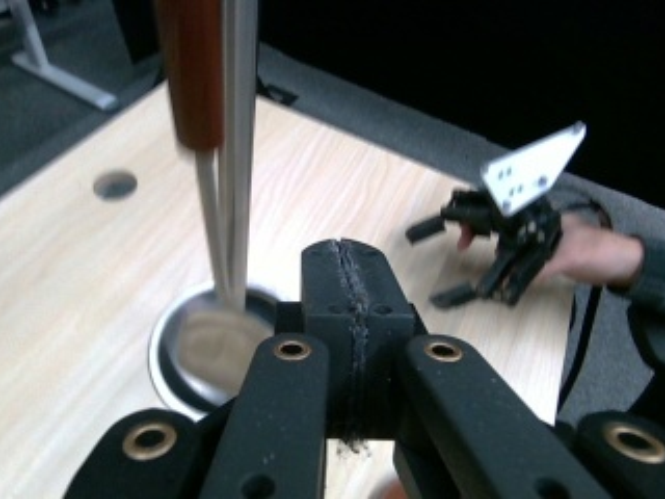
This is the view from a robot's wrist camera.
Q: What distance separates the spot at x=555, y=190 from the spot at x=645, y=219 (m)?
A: About 0.31m.
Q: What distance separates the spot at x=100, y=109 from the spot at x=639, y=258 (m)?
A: About 1.68m.
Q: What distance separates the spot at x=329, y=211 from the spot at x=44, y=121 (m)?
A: About 1.44m.
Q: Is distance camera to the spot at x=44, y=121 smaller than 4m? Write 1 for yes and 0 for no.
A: 1
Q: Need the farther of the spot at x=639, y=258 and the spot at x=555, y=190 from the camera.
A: The spot at x=555, y=190.
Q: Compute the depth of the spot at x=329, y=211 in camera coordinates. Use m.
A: About 0.54m.
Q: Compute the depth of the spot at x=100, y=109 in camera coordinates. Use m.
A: About 1.57m.
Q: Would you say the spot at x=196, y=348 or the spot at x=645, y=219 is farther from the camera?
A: The spot at x=645, y=219.
